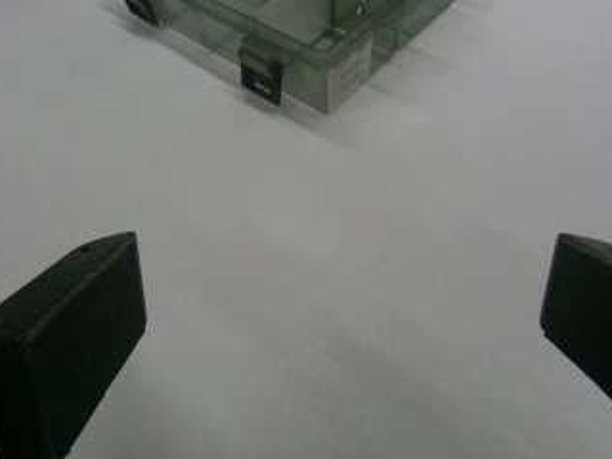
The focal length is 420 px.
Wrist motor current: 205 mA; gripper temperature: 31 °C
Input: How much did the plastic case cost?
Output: I can't tell the case's price from this photo.
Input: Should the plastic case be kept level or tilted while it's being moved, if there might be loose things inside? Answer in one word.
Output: Level
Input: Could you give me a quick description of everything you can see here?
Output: A see-through, grey-green plastic case with dark latches and a pale label sits partly in view at the top, on a plain whitish surface. Two black gripper fingers reach in from the left and right edges. The space between them is empty.
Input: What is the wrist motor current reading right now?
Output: The wrist motor current is 205 mA.
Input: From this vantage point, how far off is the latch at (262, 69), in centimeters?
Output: 21.3
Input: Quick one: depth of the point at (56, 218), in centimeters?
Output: 20.4
